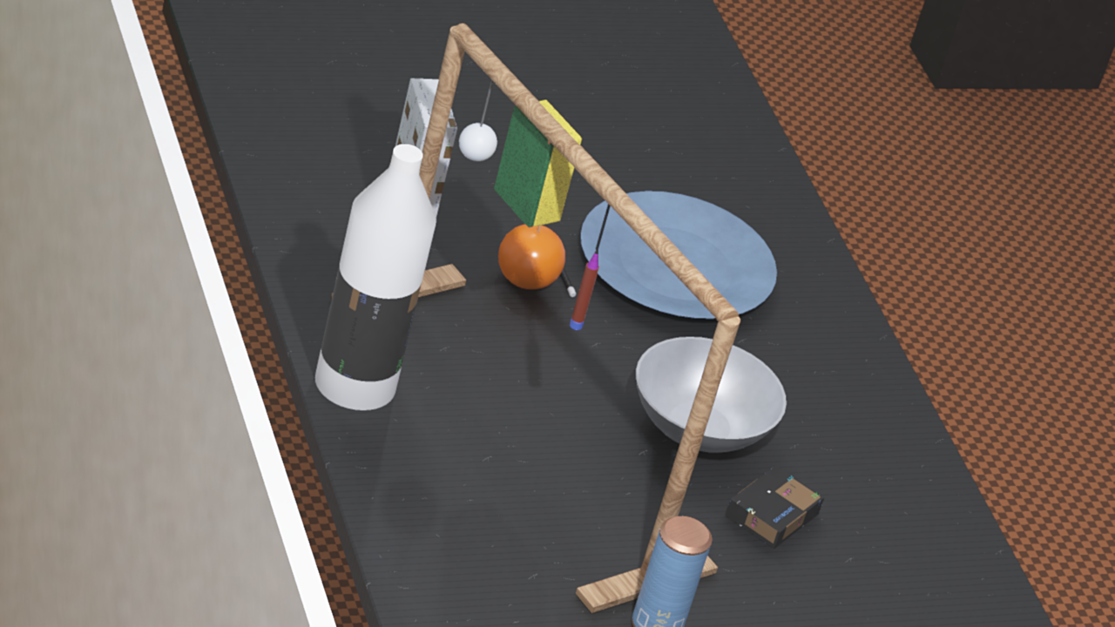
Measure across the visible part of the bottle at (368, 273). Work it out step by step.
Real size ≈ 8.6 cm
Opposite edges: (339, 267), (420, 285)
Apparent size = √((420 - 339)² + (285 - 267)²) = 83 px
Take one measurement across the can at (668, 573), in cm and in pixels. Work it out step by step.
Real size ≈ 5.1 cm
Opposite edges: (648, 567), (697, 583)
Apparent size = √((697 - 648)² + (583 - 567)²) = 52 px
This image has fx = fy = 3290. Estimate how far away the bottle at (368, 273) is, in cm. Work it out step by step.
Distance = focal length × real size / apparent size = 3290 × 8.6 / 83 = 340.9 cm
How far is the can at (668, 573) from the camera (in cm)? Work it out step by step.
Distance = focal length × real size / apparent size = 3290 × 5.1 / 52 = 322.7 cm
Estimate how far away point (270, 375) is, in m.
4.546
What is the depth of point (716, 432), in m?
3.597
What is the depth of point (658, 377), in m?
3.616
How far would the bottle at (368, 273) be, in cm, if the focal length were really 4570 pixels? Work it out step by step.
Distance = focal length × real size / apparent size = 4570 × 8.6 / 83 = 473.5 cm
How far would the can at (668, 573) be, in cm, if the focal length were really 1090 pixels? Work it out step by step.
Distance = focal length × real size / apparent size = 1090 × 5.1 / 52 = 106.9 cm
